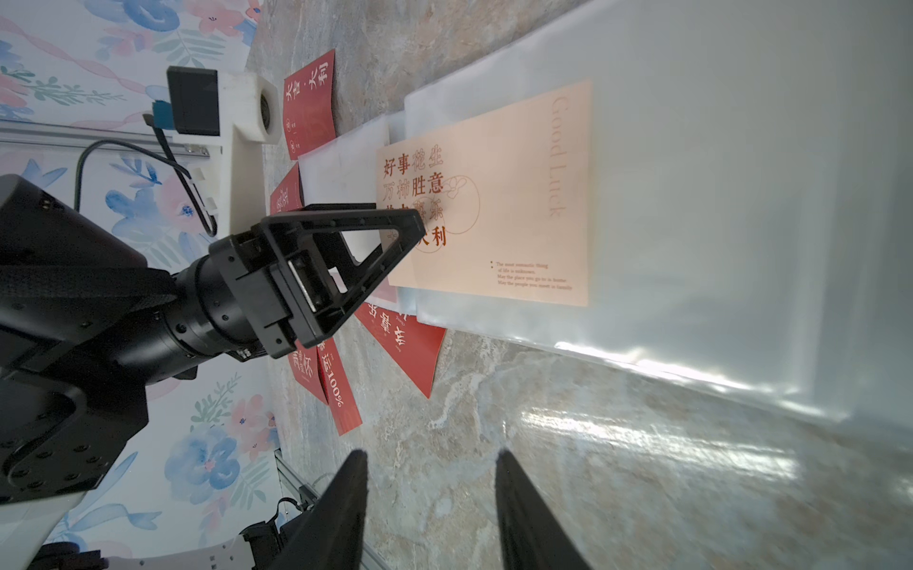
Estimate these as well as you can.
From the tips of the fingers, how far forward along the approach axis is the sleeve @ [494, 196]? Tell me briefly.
For the fingertips to be even with the sleeve @ [494, 196], the arm must advance 0.117 m.
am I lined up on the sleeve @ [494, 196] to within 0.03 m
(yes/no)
no
